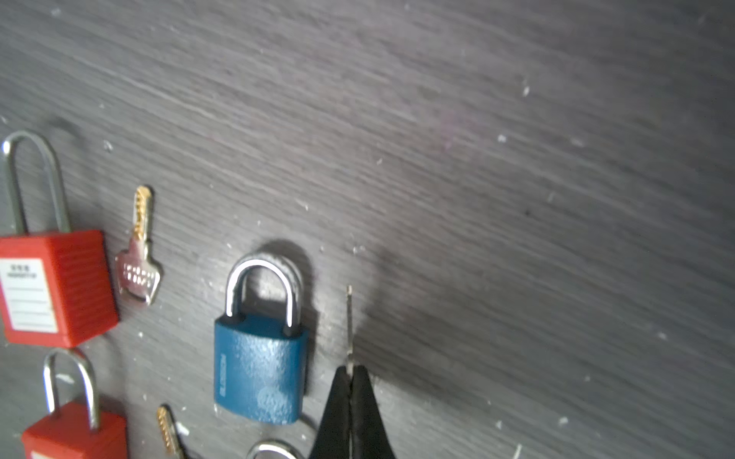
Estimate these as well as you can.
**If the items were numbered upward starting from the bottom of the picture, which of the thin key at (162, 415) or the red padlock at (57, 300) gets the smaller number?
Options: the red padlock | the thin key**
the thin key

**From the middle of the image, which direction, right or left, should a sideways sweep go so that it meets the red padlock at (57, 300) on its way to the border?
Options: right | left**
left

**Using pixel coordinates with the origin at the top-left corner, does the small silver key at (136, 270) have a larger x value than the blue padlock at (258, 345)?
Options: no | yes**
no

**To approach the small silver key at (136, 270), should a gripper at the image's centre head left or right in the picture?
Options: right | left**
left

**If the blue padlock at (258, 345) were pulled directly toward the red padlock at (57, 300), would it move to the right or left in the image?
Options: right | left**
left

